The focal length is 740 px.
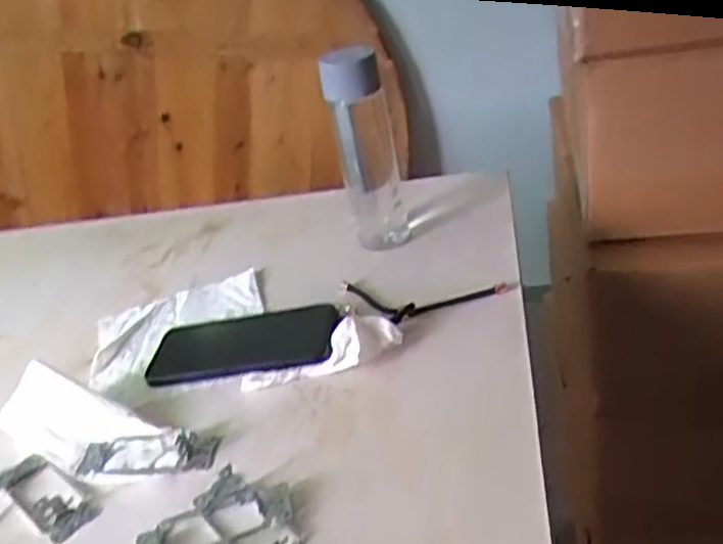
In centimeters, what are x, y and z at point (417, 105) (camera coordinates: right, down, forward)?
(12.8, -38.0, 170.6)

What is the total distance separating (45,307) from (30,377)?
295 mm

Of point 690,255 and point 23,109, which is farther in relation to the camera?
point 23,109

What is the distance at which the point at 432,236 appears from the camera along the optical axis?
0.73 meters

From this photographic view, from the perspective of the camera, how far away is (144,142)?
5.042 ft

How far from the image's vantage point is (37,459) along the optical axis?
22.18 inches

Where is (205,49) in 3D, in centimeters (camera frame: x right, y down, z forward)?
(-29.5, -42.1, 141.0)

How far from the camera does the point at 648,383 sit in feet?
2.76

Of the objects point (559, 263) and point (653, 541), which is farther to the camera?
point (559, 263)

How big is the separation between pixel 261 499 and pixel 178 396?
0.539 feet

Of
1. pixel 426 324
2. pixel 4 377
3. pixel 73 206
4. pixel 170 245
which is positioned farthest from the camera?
pixel 73 206

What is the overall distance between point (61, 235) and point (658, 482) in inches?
30.80

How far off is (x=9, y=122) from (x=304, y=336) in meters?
1.10

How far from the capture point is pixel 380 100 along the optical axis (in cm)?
68.0

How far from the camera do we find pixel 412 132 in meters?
1.86

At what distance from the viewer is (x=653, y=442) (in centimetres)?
89.2

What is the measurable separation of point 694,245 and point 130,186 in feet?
3.85

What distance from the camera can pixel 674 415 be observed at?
87.2 centimetres

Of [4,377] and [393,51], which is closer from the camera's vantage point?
[4,377]

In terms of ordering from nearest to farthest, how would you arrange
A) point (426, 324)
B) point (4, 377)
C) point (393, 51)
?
point (426, 324) < point (4, 377) < point (393, 51)

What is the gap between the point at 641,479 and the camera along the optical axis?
0.93 m

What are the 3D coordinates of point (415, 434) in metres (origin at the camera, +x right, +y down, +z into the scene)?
(0.041, 0.124, 0.568)
